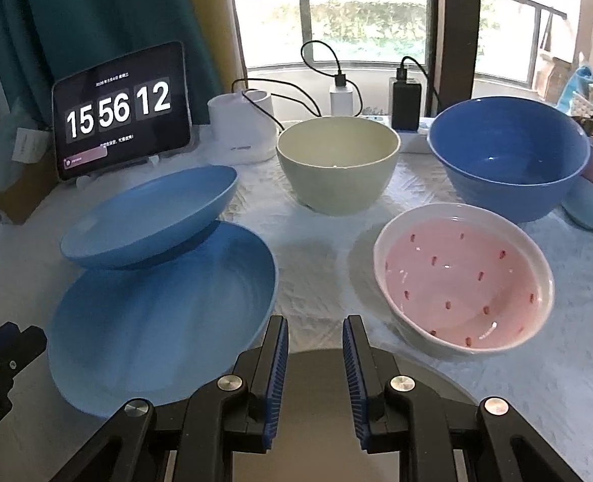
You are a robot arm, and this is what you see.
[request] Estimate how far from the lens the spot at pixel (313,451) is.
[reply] Approx. 14.8 centimetres.
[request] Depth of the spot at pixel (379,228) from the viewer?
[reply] Approx. 28.0 centimetres.
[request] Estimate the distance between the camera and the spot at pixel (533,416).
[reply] Approx. 13.3 centimetres.
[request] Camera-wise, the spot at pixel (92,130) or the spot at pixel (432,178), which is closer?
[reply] The spot at pixel (432,178).
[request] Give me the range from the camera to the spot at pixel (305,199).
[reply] Approx. 29.3 centimetres.
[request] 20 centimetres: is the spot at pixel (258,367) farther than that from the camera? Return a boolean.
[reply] False
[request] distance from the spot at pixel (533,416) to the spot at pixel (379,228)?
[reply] Approx. 20.8 centimetres.
